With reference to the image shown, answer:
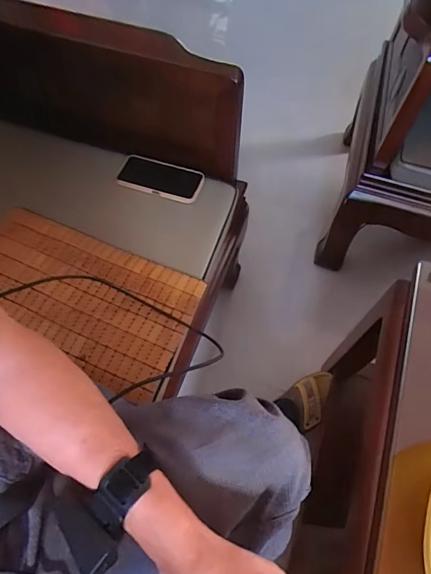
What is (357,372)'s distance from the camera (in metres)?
0.89

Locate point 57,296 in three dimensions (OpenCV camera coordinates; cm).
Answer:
(-25.6, 1.5, 65.1)

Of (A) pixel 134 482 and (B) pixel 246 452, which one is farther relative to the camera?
(B) pixel 246 452

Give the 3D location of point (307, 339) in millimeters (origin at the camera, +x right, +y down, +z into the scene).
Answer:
(347, 198, 1517)

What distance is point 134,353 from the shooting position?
2.001 feet

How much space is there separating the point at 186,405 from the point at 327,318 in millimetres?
1155

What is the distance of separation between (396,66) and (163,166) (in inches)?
26.09

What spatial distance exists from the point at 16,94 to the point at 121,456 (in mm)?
841

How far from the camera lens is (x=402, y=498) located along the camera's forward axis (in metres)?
0.52

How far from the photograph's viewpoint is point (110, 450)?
0.36 m

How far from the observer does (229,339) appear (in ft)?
5.25

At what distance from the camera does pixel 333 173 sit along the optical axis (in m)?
1.40

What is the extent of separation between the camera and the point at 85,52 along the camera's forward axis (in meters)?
0.76

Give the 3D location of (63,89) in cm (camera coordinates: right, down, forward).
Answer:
(-31.8, -41.4, 83.7)

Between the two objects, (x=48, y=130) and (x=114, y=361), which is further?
(x=48, y=130)

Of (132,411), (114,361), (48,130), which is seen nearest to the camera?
(132,411)

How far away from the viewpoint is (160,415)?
0.43 metres

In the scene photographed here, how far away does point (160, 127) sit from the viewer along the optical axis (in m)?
0.79

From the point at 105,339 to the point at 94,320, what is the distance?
0.04 metres

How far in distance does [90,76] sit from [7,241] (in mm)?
367

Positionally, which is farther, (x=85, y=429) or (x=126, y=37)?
(x=126, y=37)

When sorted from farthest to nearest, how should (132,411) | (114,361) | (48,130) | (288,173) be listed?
1. (288,173)
2. (48,130)
3. (114,361)
4. (132,411)

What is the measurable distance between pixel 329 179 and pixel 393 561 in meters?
1.18
